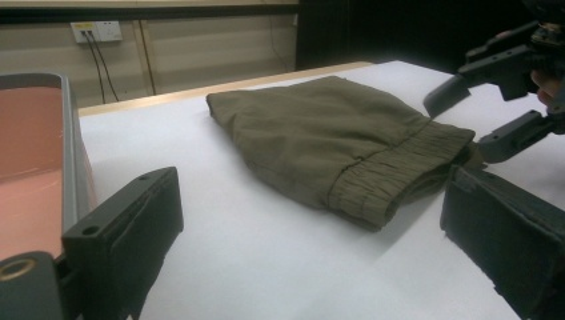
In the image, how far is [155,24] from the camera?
1.332m

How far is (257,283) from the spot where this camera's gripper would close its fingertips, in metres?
0.097

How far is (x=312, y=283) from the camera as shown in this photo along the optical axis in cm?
17.7

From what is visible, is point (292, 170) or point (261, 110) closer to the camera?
point (292, 170)

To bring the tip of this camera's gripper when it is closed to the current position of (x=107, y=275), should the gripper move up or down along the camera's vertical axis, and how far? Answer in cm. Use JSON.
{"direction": "down", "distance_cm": 1.8}

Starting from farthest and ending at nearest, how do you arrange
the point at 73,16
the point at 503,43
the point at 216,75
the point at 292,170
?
the point at 216,75 → the point at 73,16 → the point at 503,43 → the point at 292,170

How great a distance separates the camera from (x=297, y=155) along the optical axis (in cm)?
23.5

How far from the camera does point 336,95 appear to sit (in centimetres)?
38.8

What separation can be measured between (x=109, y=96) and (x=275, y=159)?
1.350 meters

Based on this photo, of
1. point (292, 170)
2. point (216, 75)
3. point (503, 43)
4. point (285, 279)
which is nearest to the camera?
point (285, 279)

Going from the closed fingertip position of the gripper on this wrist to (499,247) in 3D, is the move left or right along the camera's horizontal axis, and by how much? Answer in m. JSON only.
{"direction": "right", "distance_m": 0.046}

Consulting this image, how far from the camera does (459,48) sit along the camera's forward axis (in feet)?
3.504

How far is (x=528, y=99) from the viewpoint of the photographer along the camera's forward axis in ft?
1.561

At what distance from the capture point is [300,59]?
1545 mm

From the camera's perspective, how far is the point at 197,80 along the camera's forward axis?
157.1 centimetres

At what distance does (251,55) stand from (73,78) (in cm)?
90.0

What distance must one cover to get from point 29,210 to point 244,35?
158.6 centimetres

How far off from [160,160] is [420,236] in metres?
0.244

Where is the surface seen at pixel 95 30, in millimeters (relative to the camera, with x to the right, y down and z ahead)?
(-763, -530, 1172)

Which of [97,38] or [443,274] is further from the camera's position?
[97,38]

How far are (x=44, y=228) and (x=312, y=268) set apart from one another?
0.194 meters

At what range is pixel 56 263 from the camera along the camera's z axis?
5.9 cm

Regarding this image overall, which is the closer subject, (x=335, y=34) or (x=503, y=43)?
(x=503, y=43)

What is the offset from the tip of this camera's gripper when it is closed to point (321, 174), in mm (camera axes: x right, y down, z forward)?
(20, 5, 110)

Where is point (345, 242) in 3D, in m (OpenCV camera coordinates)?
(0.046, 0.059, 0.207)

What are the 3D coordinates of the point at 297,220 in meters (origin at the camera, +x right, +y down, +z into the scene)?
(0.013, 0.047, 0.224)

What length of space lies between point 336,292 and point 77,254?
0.149m
